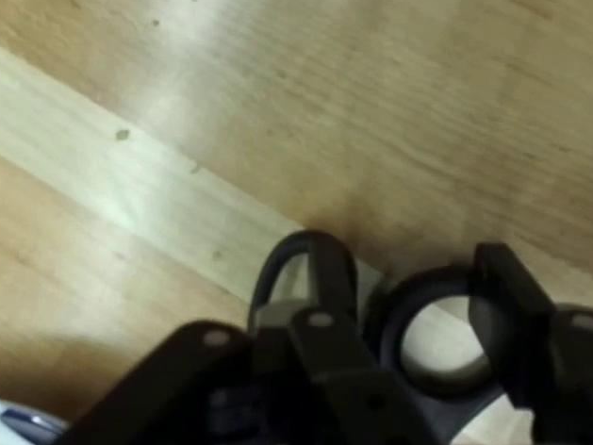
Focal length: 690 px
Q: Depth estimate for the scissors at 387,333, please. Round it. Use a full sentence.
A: The scissors at 387,333 is at a depth of 7 in.
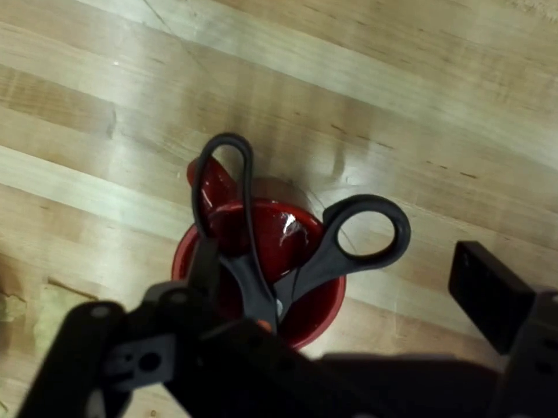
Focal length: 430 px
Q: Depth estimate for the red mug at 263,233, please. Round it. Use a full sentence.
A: The red mug at 263,233 is at a depth of 8 in.
